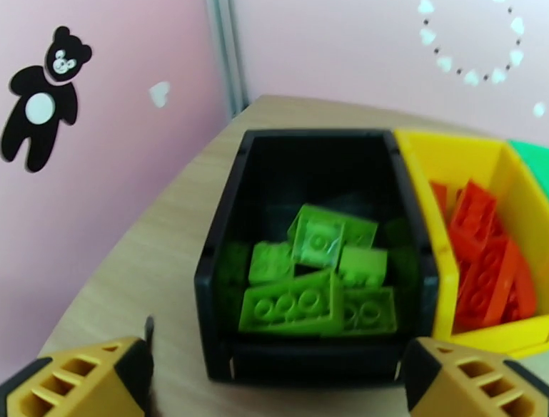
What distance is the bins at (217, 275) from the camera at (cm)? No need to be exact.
about 15 centimeters
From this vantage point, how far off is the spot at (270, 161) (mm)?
about 246 millimeters
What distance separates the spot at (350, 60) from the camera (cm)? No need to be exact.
about 39 centimeters
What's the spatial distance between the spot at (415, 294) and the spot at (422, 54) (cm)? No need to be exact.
about 36 centimeters
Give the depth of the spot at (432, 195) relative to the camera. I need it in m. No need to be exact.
about 0.16 meters
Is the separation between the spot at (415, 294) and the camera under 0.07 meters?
no
